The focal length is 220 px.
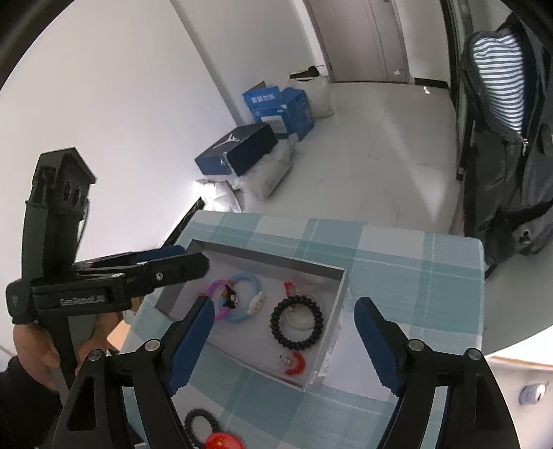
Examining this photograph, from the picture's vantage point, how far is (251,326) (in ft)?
0.716

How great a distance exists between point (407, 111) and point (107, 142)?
1714mm

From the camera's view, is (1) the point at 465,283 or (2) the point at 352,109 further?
(2) the point at 352,109

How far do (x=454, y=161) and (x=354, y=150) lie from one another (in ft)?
1.720

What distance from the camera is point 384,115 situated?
4.001ft

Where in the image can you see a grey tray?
(337, 296)

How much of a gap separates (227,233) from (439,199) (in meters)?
0.805

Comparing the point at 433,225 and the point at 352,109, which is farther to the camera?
the point at 352,109

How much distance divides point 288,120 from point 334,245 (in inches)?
43.77

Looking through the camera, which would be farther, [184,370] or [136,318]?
[136,318]

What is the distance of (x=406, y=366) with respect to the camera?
0.058 m

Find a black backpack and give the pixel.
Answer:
(514, 151)

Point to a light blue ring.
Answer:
(249, 294)

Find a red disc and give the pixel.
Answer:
(218, 442)

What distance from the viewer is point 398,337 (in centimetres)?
7.0

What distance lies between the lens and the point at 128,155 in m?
0.770

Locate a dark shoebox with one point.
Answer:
(240, 151)

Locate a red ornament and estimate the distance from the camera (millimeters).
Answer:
(294, 364), 174 millimeters

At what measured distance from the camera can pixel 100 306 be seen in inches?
3.35

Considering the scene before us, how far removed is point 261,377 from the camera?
180 mm

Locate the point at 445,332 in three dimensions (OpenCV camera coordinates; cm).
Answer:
(15.2, 9.5, 13.9)

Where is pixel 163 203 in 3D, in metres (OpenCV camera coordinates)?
(-0.537, -0.106, 0.960)

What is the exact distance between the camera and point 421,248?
20.1cm
